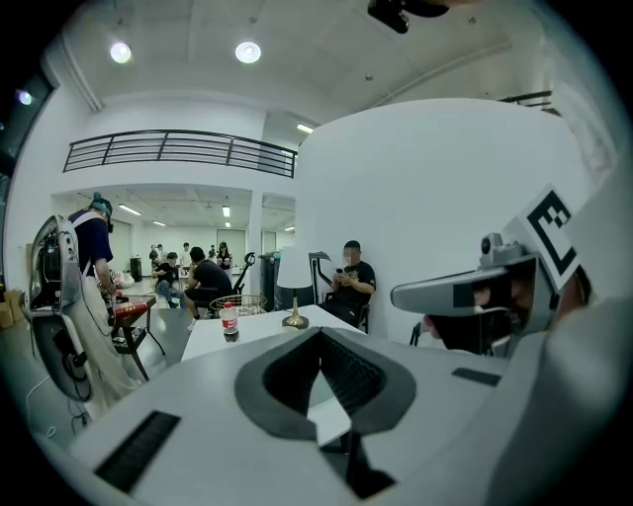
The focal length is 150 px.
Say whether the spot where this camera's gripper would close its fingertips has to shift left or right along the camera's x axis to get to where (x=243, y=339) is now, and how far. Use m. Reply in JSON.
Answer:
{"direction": "left", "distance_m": 0.308}

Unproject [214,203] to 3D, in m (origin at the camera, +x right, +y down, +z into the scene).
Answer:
(-2.799, -1.379, 3.446)

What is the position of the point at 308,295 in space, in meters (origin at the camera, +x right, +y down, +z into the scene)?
(-0.115, 0.472, 1.683)

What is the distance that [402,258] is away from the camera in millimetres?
1287

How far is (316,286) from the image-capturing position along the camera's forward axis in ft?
5.654

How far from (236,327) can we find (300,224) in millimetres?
2608

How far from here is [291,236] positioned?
6.561 m

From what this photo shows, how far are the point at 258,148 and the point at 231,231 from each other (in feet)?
13.847

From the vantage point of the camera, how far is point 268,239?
6483 millimetres

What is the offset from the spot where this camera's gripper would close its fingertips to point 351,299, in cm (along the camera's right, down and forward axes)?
(30.3, 37.4, 123.1)

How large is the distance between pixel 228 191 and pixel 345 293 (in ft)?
9.978

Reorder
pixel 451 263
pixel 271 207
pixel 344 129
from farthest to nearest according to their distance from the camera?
pixel 271 207 > pixel 344 129 > pixel 451 263

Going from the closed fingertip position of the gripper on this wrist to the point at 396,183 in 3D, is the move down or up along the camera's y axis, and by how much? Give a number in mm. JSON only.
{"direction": "up", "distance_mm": 762}

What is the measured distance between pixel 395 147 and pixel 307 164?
6.498ft

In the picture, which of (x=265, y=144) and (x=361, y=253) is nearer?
(x=361, y=253)

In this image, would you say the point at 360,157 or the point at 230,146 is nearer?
the point at 360,157

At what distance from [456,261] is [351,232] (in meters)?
1.164

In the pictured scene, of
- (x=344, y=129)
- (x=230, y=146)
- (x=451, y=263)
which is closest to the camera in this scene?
(x=451, y=263)

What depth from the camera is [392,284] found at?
1.361 m

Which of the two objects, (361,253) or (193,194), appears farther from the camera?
(193,194)

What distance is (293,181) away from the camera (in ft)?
10.492

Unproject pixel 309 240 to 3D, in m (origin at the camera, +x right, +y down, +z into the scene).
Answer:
(-0.162, -0.242, 2.662)

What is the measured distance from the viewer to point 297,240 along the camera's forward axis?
307.0cm

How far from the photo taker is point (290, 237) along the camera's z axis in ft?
21.807

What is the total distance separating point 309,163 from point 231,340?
10.293ft

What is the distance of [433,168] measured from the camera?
39.50 inches

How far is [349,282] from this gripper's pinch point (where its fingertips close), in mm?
1316
